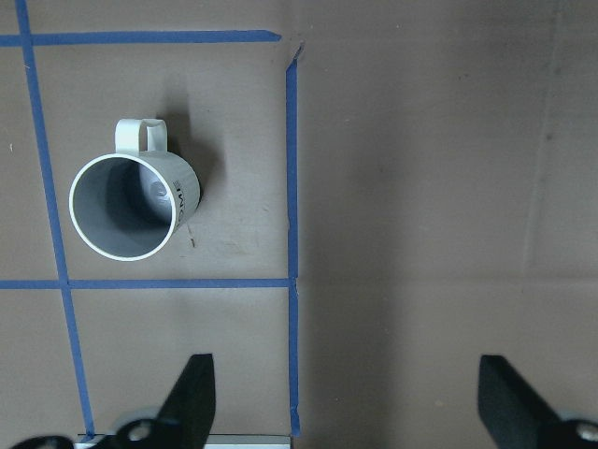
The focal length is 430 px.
lens-to-spot at pixel column 496, row 340 distance (cm) ... 46.4
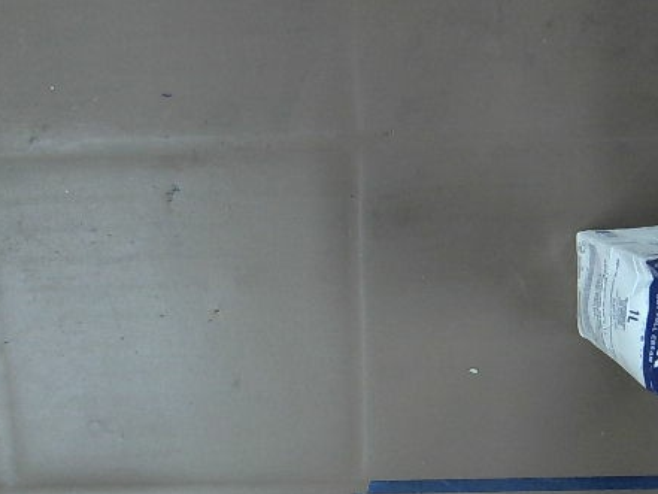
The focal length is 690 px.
lens-to-spot at pixel column 615, row 308 distance (cm) ... 37.3
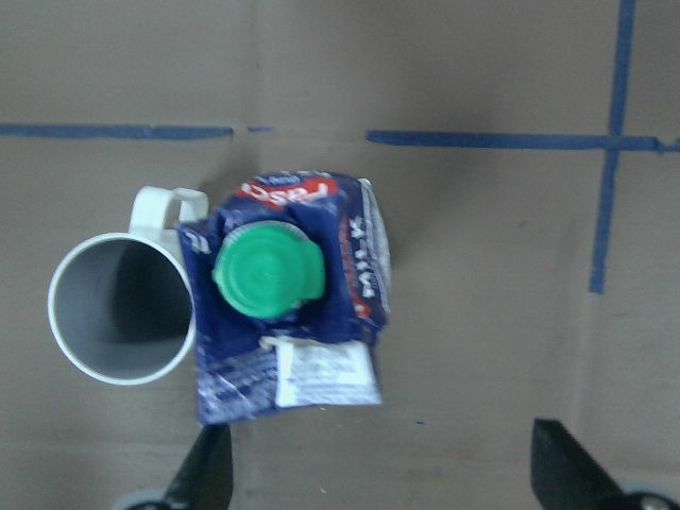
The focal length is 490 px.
lens-to-spot at pixel column 659, row 479 distance (cm) ... 35.9
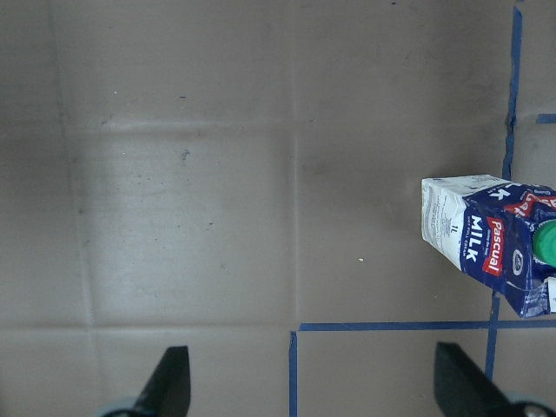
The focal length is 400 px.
lens-to-spot at pixel column 42, row 116 distance (cm) ... 43.8
